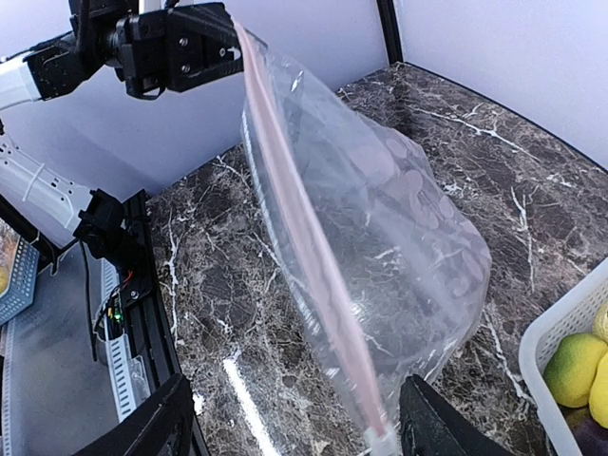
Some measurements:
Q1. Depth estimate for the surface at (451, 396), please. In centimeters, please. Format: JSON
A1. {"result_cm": 27.9}

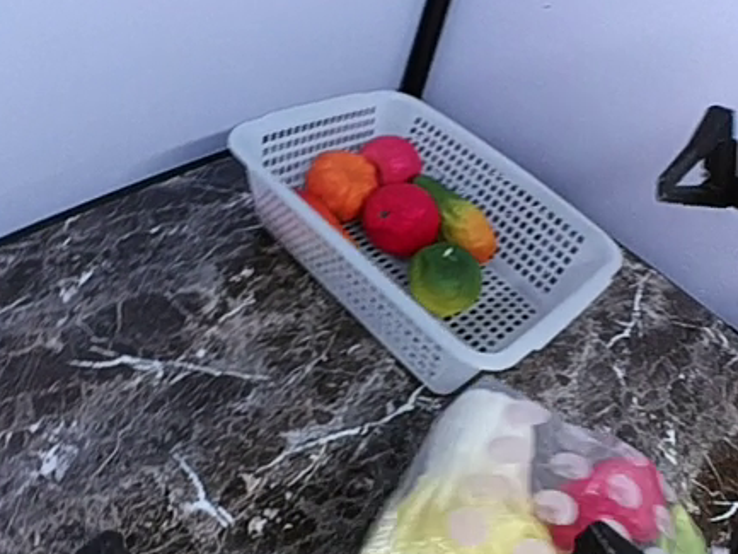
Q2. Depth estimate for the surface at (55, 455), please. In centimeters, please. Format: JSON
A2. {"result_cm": 38.1}

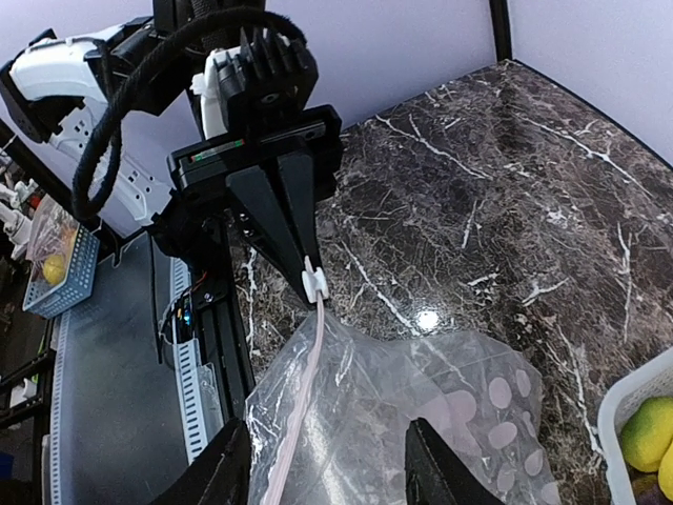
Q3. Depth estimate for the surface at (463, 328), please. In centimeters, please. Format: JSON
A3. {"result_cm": 38.9}

